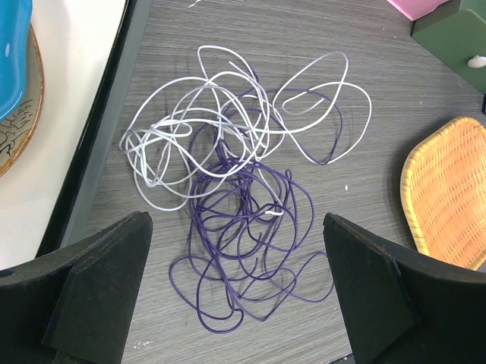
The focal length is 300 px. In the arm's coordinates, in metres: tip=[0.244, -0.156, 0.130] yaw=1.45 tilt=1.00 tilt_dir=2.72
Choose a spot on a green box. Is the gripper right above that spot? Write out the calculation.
Green box: at (451, 32)
Where the gripper would land: (180, 211)
Offset right in the picture: about 0.315 m
Offset up in the picture: about 0.212 m
Picture right, in the arm's axes = (cos(yaw), sin(yaw)) = (cos(1.45), sin(1.45)) = (0.121, 0.993)
Picture up, in the arm's axes = (-sin(yaw), cos(yaw)) = (-0.993, 0.121)
Move = offset right * picture right + offset up * picture up = 0.315 * (0.121, 0.993) + 0.212 * (-0.993, 0.121) = (-0.172, 0.338) m
Target = tip + move = (0.244, -0.156) + (-0.172, 0.338) = (0.072, 0.182) m
Length of the move = sqrt((-0.172)^2 + 0.338^2) = 0.379 m
Lined up (within 0.02 m)? 0.379 >= 0.02, so no
